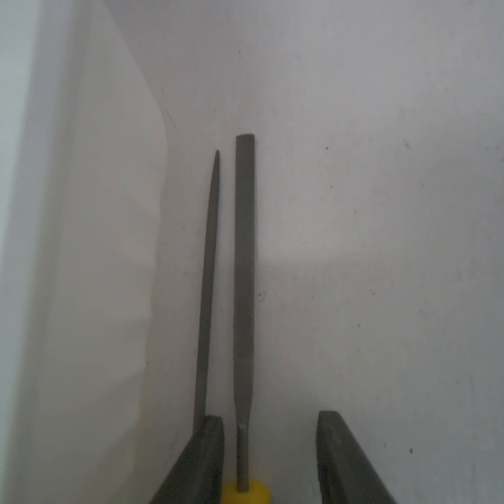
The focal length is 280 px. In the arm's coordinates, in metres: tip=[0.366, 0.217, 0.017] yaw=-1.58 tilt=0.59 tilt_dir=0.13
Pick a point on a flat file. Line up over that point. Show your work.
Flat file: at (245, 261)
Going straight down, the gripper lands at: (263, 417)
Error right in the picture ≈ -0.006 m
Error up in the picture ≈ 0.052 m
Picture right, in the arm's axes = (cos(yaw), sin(yaw)) = (cos(-1.58), sin(-1.58)) = (-0.009, -1.000)
Picture up, in the arm's axes = (-sin(yaw), cos(yaw)) = (1.000, -0.009)
Move = error right × picture right + error up × picture up = -0.006 × (-0.009, -1.000) + 0.052 × (1.000, -0.009) = (0.052, 0.006) m
Target = tip + move = (0.366, 0.217) + (0.052, 0.006) = (0.418, 0.223) m
Distance to move = √(0.052² + 0.006²) = 0.052 m
Already lined up (within 0.02 m)? 0.052 ≥ 0.02, so no
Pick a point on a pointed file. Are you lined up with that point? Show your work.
Pointed file: at (207, 284)
Going straight down, the gripper lands at: (263, 417)
Error right in the picture ≈ -0.021 m
Error up in the picture ≈ 0.044 m
Picture right, in the arm's axes = (cos(yaw), sin(yaw)) = (cos(-1.58), sin(-1.58)) = (-0.009, -1.000)
Picture up, in the arm's axes = (-sin(yaw), cos(yaw)) = (1.000, -0.009)
Move = error right × picture right + error up × picture up = -0.021 × (-0.009, -1.000) + 0.044 × (1.000, -0.009) = (0.044, 0.021) m
Target = tip + move = (0.366, 0.217) + (0.044, 0.021) = (0.410, 0.238) m
Distance to move = √(0.044² + 0.021²) = 0.049 m
Lined up (within 0.02 m)? 0.049 ≥ 0.02, so no
